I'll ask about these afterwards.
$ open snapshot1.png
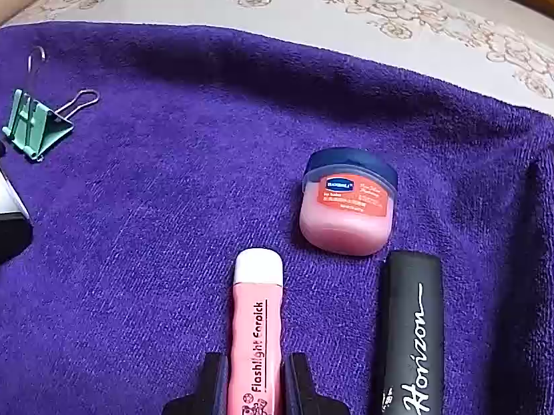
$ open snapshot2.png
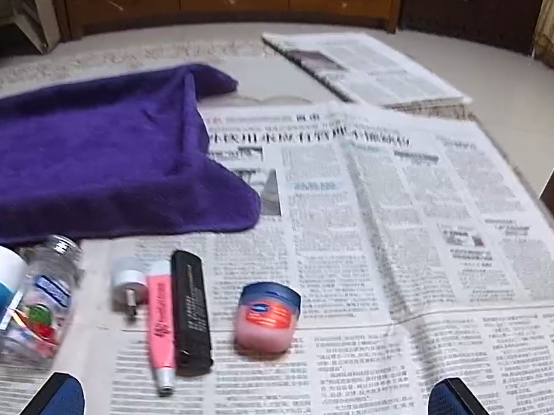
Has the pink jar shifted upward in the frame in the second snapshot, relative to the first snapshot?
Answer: no
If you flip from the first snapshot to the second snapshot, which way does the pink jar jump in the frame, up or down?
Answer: down
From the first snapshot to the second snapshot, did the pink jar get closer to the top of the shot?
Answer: no
